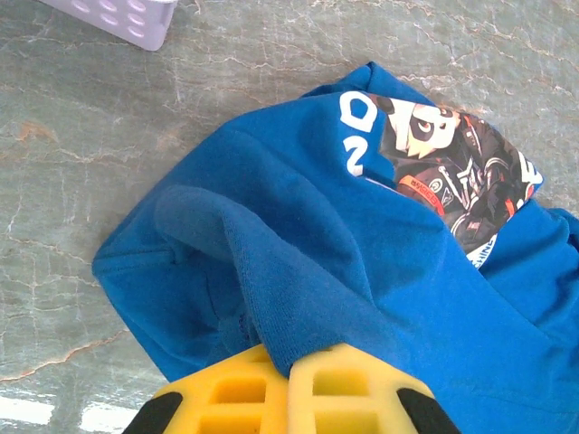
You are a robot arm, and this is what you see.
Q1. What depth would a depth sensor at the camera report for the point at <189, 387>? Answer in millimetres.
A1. 66

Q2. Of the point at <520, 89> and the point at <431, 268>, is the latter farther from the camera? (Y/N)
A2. N

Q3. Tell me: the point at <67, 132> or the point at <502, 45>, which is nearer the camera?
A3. point at <67, 132>

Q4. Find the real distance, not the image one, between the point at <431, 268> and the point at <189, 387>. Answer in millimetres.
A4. 213

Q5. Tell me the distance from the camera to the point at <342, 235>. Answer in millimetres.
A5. 189

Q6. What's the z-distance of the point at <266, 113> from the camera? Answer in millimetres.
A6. 233

